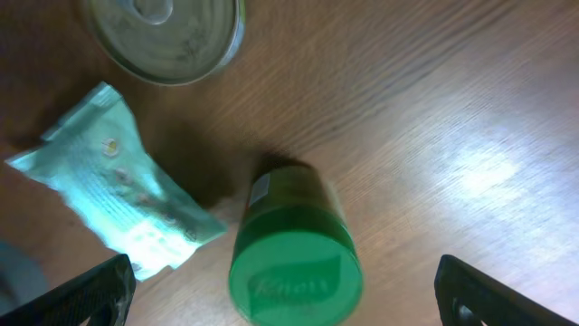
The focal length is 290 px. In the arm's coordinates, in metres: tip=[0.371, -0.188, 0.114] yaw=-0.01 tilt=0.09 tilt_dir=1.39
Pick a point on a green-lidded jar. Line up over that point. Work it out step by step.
Green-lidded jar: pixel (294, 258)
Spot straight below the gripper: (285, 154)
Gap right in the image ~ 0.004 m
Gap up in the image ~ -0.023 m
Image right, in the arm's axes = (cos(yaw), sin(yaw)) = (cos(-0.01), sin(-0.01)) = (1.000, -0.010)
Image up, in the arm's axes = (-sin(yaw), cos(yaw)) = (0.010, 1.000)
Move = gap right * image right + gap up * image up = 0.004 * (1.000, -0.010) + (-0.023) * (0.010, 1.000) = (0.004, -0.023) m
New position = tip + move = (0.371, -0.188) + (0.004, -0.023) = (0.375, -0.211) m
Distance to move = sqrt(0.004**2 + (-0.023)**2) = 0.023 m
Lined up before the move (within 0.02 m)? 0.023 >= 0.02, so no
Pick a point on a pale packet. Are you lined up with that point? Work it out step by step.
Pale packet: pixel (118, 185)
Spot straight below the gripper: (285, 154)
Gap right in the image ~ -0.097 m
Gap up in the image ~ -0.006 m
Image right, in the arm's axes = (cos(yaw), sin(yaw)) = (cos(-0.01), sin(-0.01)) = (1.000, -0.010)
Image up, in the arm's axes = (-sin(yaw), cos(yaw)) = (0.010, 1.000)
Move = gap right * image right + gap up * image up = -0.097 * (1.000, -0.010) + (-0.006) * (0.010, 1.000) = (-0.097, -0.005) m
New position = tip + move = (0.371, -0.188) + (-0.097, -0.005) = (0.274, -0.193) m
Distance to move = sqrt((-0.097)**2 + (-0.005)**2) = 0.097 m
Lined up (within 0.02 m)? 0.097 >= 0.02, so no
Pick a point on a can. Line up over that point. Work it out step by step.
Can: pixel (167, 33)
Spot straight below the gripper: (285, 154)
Gap right in the image ~ -0.060 m
Gap up in the image ~ 0.076 m
Image right, in the arm's axes = (cos(yaw), sin(yaw)) = (cos(-0.01), sin(-0.01)) = (1.000, -0.010)
Image up, in the arm's axes = (-sin(yaw), cos(yaw)) = (0.010, 1.000)
Move = gap right * image right + gap up * image up = -0.060 * (1.000, -0.010) + 0.076 * (0.010, 1.000) = (-0.059, 0.077) m
New position = tip + move = (0.371, -0.188) + (-0.059, 0.077) = (0.312, -0.111) m
Distance to move = sqrt((-0.059)**2 + 0.077**2) = 0.097 m
Lined up before the move (within 0.02 m)? 0.097 >= 0.02, so no
